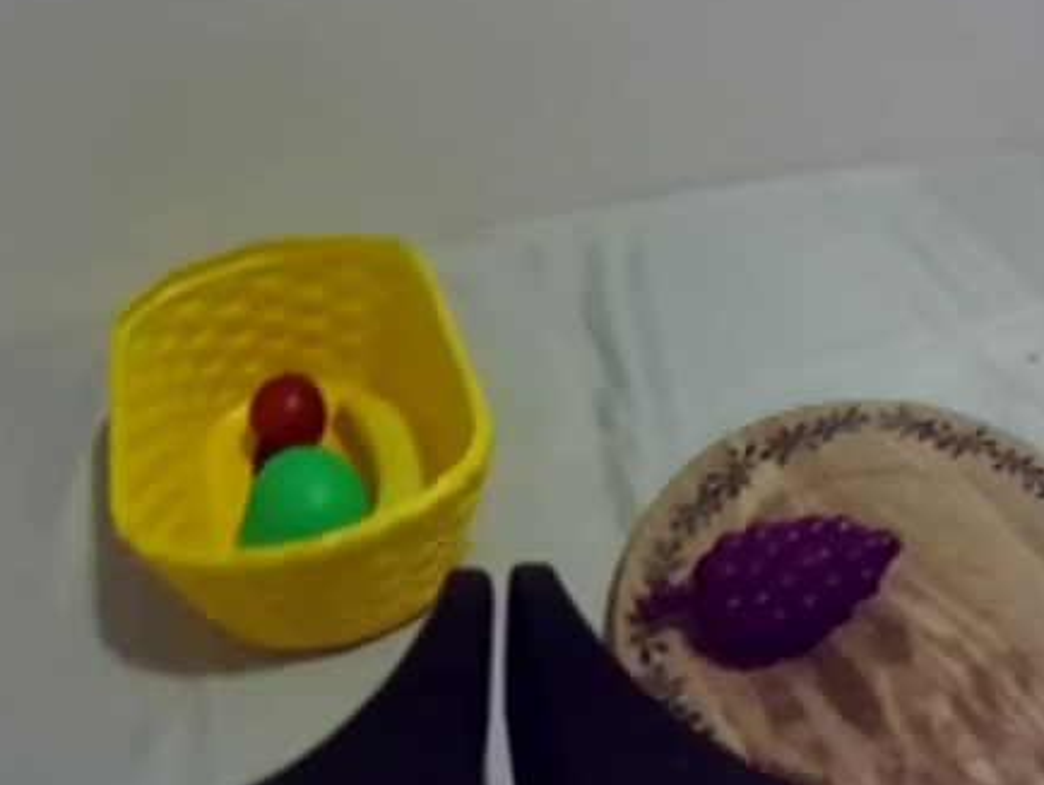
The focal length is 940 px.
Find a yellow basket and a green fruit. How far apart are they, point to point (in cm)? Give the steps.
Yellow basket: at (321, 307), depth ≈ 60.0 cm
Green fruit: at (311, 499), depth ≈ 49.9 cm
Offset across the image ≈ 11.4 cm
Depth offset = 60.0 - 49.9 = 10.1 cm
Total distance = √(offset across the image² + depth offset²) = √(11.4² + 10.1²) = 15.2 cm
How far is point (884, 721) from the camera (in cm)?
42.3
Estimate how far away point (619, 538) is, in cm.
54.2
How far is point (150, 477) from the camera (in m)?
0.49
